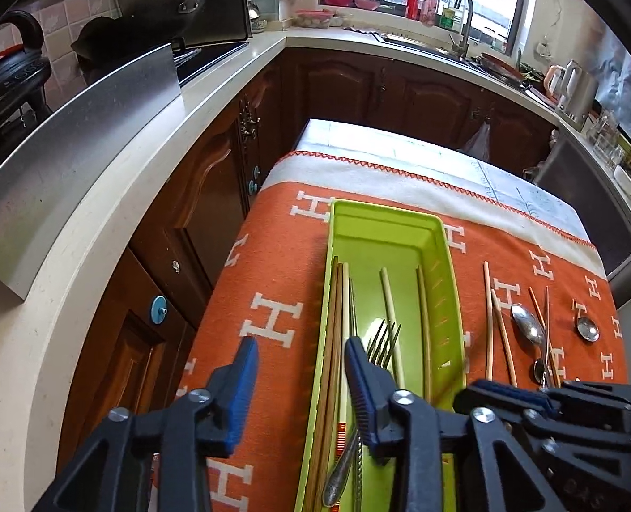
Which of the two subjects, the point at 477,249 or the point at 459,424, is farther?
the point at 477,249

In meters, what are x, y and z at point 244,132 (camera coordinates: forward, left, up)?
(0.535, 0.148, 0.269)

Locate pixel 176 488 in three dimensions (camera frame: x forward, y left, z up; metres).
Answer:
(0.039, 0.030, -0.051)

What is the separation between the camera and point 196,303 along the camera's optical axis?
0.413 metres

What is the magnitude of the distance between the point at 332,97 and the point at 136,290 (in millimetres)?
883

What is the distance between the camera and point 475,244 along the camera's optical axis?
0.320m

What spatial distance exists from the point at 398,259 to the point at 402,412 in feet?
0.765

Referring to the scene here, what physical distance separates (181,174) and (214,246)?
0.610ft

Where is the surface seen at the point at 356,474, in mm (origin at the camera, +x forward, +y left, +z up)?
(162, -35, -167)

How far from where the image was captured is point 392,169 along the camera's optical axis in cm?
38.8

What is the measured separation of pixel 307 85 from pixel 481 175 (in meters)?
0.674

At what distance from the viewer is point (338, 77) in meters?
0.786

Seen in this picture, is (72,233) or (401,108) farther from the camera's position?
(401,108)

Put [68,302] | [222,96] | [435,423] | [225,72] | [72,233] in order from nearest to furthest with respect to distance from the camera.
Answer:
1. [435,423]
2. [68,302]
3. [72,233]
4. [222,96]
5. [225,72]

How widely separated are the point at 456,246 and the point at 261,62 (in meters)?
0.543

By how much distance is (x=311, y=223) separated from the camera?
310mm

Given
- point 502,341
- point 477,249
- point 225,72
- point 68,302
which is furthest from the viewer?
point 225,72

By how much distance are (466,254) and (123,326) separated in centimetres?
40.8

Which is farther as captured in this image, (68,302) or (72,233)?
(72,233)

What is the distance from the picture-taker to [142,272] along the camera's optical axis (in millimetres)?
266

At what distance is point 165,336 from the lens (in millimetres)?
322

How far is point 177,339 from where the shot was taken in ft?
1.164

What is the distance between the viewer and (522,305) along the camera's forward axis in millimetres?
270
